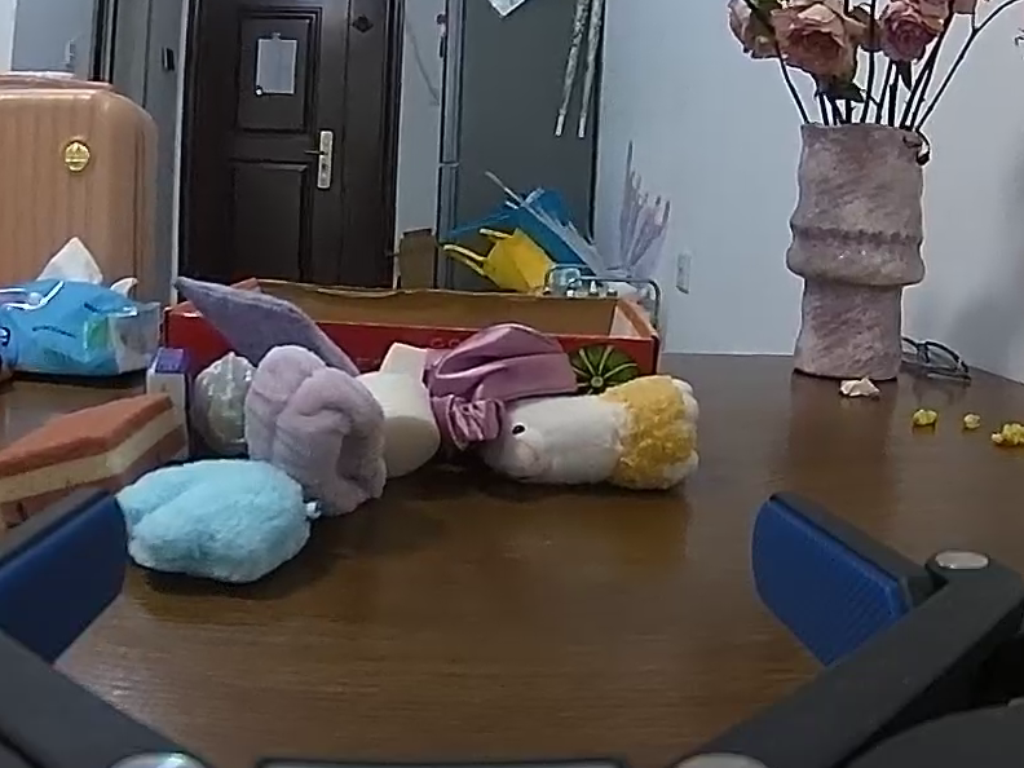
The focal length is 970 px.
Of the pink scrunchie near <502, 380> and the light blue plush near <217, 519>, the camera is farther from the pink scrunchie.
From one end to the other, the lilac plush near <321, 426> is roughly 7.9 centimetres.
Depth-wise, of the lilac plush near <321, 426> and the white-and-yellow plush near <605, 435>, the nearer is the lilac plush.
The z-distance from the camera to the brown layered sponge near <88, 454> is 40.3 centimetres.
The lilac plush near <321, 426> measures 5.3 centimetres across.
